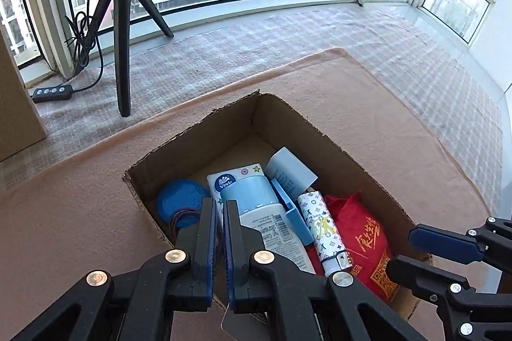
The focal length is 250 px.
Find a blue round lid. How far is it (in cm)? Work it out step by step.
Location: (179, 194)
Edge pixels: (159, 216), (208, 190)
Size in the image = √((208 − 159)² + (216 − 190)²) = 55 px
Real size ≈ 5.1 cm
Distance from the camera = focal length × real size ÷ size in the image = 250 × 5.1 ÷ 55 = 23.2 cm
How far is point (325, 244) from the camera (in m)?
0.172
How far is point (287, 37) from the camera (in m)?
0.463
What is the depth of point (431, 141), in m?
0.333
